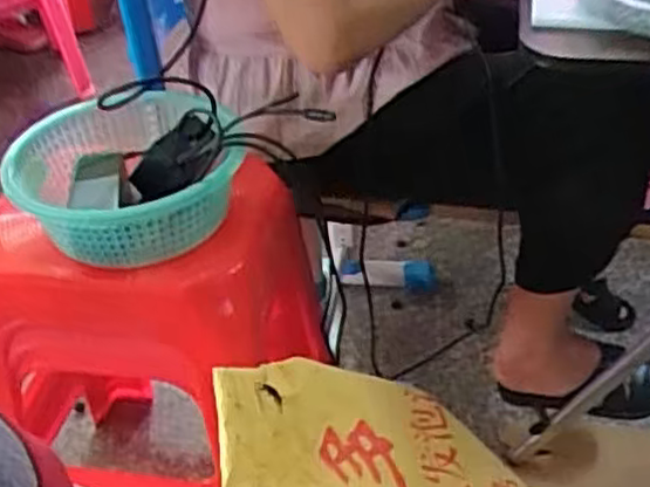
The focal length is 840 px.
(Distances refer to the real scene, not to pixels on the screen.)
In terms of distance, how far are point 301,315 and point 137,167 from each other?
37.4 centimetres

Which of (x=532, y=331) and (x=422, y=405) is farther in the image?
(x=532, y=331)

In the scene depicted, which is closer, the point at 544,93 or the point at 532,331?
the point at 544,93

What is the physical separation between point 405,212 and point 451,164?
98 millimetres

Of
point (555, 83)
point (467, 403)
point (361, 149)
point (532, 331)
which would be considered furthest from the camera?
point (467, 403)

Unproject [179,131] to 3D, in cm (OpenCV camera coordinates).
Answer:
(-15.6, -12.0, 90.1)

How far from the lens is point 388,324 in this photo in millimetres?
1554

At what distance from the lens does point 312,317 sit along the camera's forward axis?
1.24 meters

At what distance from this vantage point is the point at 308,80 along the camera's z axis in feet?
3.34

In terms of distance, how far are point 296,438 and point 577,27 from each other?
48.0 centimetres

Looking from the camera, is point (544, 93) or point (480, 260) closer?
point (544, 93)

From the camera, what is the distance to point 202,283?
2.700 ft

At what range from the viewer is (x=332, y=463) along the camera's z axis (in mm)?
761

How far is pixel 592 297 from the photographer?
4.666 ft

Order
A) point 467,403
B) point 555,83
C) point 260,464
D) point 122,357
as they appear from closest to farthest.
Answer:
point 260,464, point 555,83, point 122,357, point 467,403

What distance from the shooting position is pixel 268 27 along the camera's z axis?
1.01m

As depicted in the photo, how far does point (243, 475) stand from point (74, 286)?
302mm

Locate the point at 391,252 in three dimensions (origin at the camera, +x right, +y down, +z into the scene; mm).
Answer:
(134, 18, 1686)

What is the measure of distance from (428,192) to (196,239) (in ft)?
1.03

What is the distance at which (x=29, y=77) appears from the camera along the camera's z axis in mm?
2528

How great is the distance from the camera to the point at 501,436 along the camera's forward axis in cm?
132.6

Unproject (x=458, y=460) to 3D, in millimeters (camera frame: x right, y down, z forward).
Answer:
(140, 227, 876)

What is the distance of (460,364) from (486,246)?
330 millimetres
